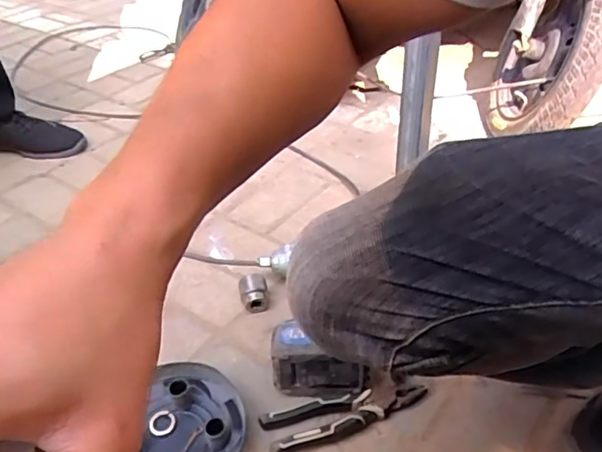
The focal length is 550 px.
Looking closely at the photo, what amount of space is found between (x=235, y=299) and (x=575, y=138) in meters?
0.50

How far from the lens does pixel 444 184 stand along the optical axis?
1.440 feet

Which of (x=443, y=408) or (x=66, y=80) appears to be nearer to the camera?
(x=443, y=408)

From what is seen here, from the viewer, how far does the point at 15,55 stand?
1609 mm

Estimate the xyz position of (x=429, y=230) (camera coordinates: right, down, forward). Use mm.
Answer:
(98, 4, 414)

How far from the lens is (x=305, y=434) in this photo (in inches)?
23.62

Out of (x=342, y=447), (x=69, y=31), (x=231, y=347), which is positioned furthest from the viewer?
(x=69, y=31)

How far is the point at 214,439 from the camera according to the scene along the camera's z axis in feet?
1.94

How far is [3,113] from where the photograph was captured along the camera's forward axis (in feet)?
3.55

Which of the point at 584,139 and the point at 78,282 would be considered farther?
the point at 584,139

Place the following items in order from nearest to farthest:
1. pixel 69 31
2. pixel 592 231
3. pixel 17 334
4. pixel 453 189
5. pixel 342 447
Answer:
pixel 17 334 < pixel 592 231 < pixel 453 189 < pixel 342 447 < pixel 69 31

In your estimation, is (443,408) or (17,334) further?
(443,408)

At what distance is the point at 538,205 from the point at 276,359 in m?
0.35

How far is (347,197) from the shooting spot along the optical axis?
1.01 metres

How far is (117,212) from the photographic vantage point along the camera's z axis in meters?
0.21

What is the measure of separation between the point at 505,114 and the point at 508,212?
2.446 feet

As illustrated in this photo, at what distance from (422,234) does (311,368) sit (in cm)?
27.9

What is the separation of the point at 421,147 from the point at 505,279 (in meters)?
0.46

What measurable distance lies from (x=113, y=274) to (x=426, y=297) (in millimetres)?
262

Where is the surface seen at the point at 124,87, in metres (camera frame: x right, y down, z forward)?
(-0.445, -0.352, 1.404)

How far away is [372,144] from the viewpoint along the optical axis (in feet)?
3.58

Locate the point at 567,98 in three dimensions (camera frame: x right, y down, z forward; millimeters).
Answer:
(433, -207, 876)

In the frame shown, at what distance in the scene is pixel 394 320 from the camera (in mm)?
406
